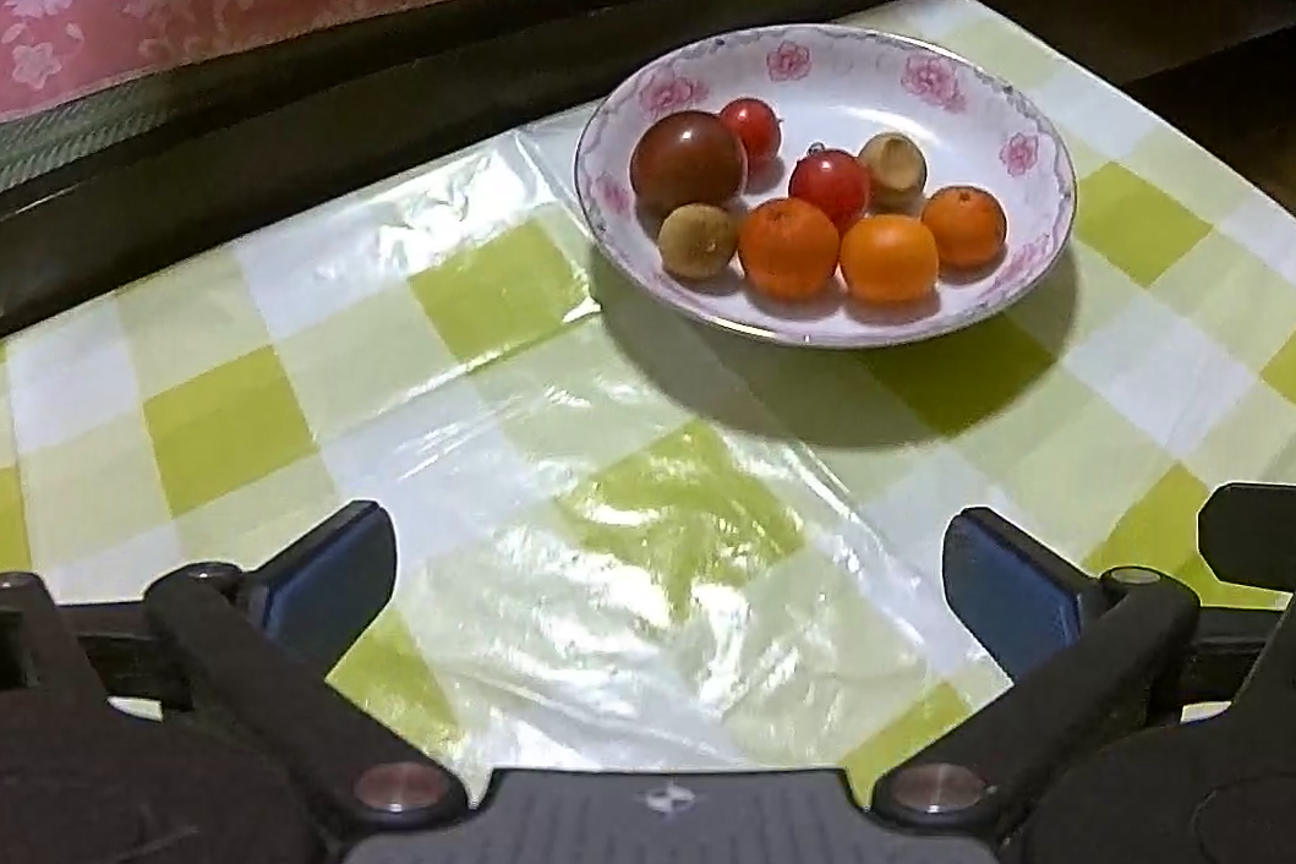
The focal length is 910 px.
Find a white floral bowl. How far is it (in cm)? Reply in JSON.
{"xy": [840, 86], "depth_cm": 38.8}
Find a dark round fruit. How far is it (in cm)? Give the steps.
Location: (690, 158)
Opposite edges: (631, 173), (742, 149)
Apparent size = sqrt((742 - 631)^2 + (173 - 149)^2) = 114 px
Physical size ≈ 4.1 cm
Depth = focal length * physical size / apparent size = 910 * 4.1 / 114 = 32.7 cm
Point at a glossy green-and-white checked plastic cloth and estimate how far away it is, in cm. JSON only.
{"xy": [670, 539], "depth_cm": 25.9}
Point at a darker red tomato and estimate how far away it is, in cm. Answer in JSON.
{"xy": [832, 180], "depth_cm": 31.9}
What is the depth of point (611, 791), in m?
0.060
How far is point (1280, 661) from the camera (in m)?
0.068
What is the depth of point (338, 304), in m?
0.328
